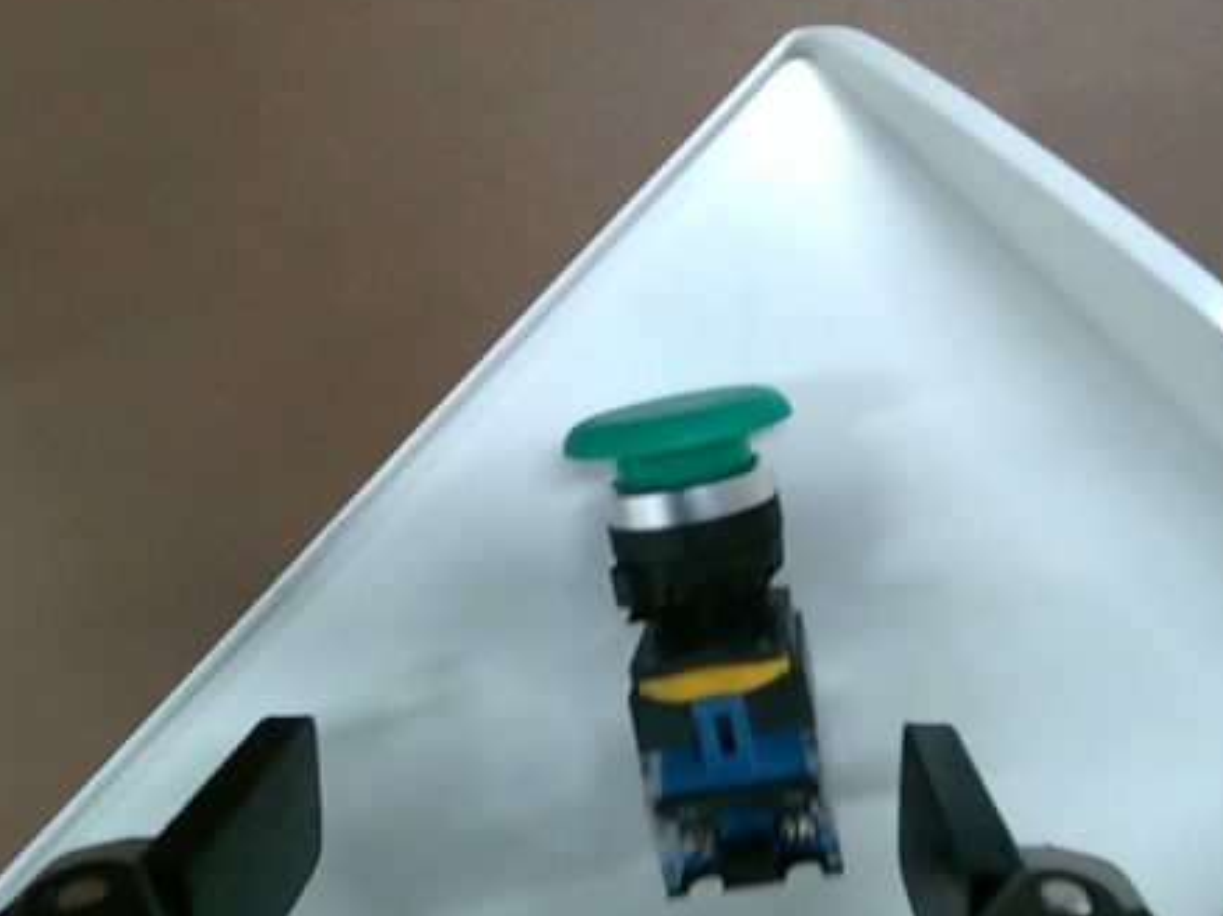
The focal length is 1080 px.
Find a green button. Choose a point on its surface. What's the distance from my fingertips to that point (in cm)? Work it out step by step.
Where the fingertips would meet: pixel (619, 758), depth ≈ 16.4 cm
Green button: pixel (679, 442), depth ≈ 17.6 cm
Ahead = object depth - fingertip depth = 17.6 - 16.4 = 1.2 cm
Right of the fingertips ≈ 0.9 cm
Down from the fingertips ≈ -4.7 cm
Distance = √(ahead² + right² + down²) = √(1.2² + 0.9² + (-4.7)²) = 4.9 cm
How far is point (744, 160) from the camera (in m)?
0.198
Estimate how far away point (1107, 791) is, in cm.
20.6
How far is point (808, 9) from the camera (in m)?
0.273
